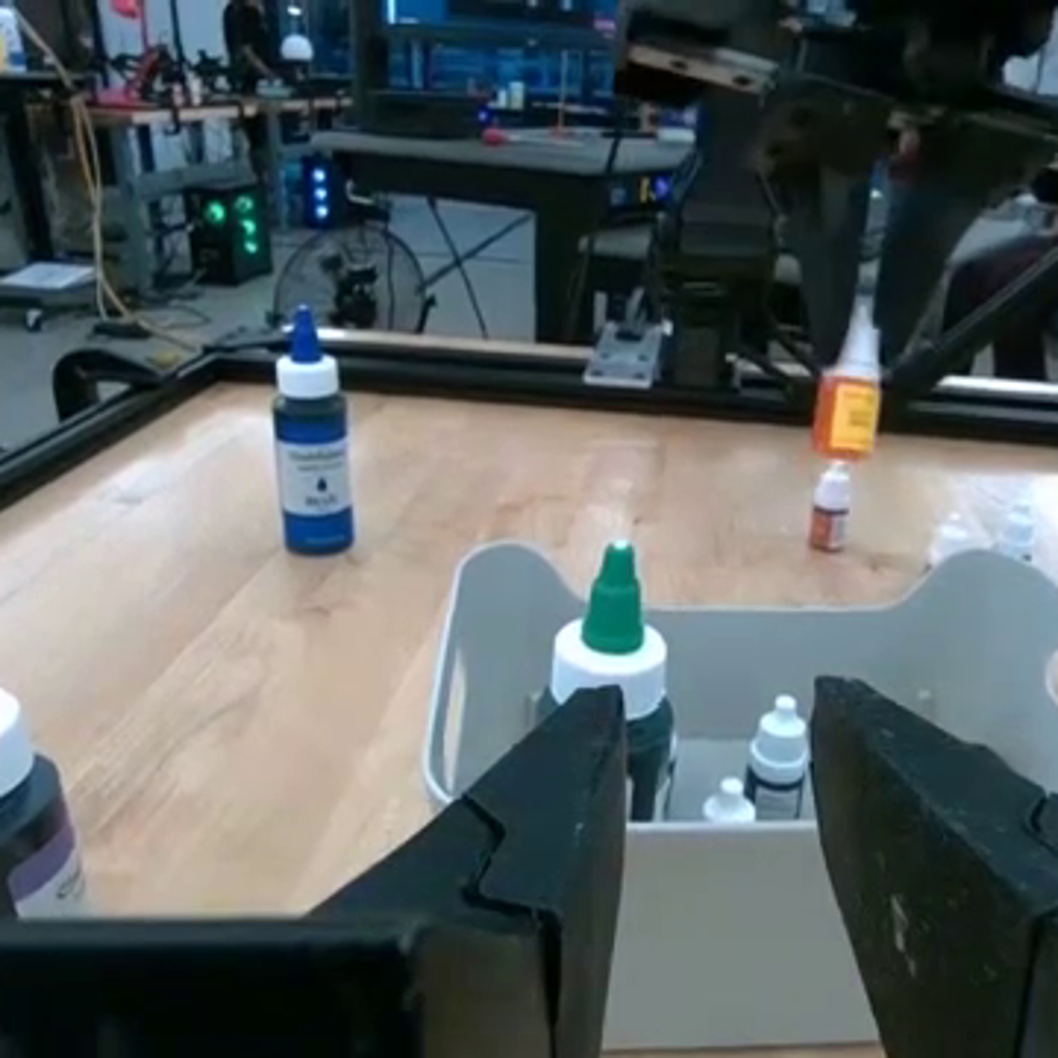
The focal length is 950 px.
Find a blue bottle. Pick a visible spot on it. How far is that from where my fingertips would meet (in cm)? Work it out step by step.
Where the fingertips would meet: at (710, 704), depth ≈ 11.0 cm
Blue bottle: at (310, 407), depth ≈ 43.1 cm
Ahead = object depth − fingertip depth = 43.1 − 11.0 = 32.1 cm
Right of the fingertips ≈ -15.2 cm
Down from the fingertips ≈ -7.8 cm
Straight-line distance = √(ahead² + right² + down²) = √(32.1² + (-15.2)² + (-7.8)²) = 36.4 cm
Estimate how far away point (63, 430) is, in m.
0.55
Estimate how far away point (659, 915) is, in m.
0.21
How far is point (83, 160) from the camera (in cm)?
349.3
